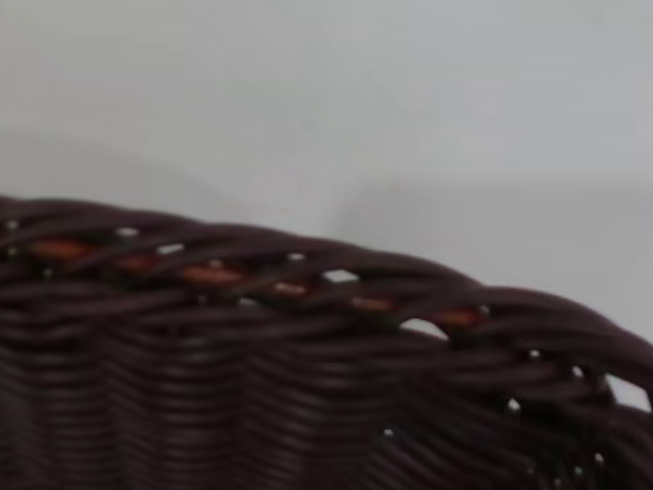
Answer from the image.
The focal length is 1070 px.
Question: From where this photo was taken, how far away is pixel (388, 151)?
Answer: roughly 297 millimeters

Question: Estimate depth: pixel (188, 27).
Answer: roughly 293 millimeters

Question: Can you tell how far pixel (618, 253) is from the camera?
Answer: roughly 303 millimeters

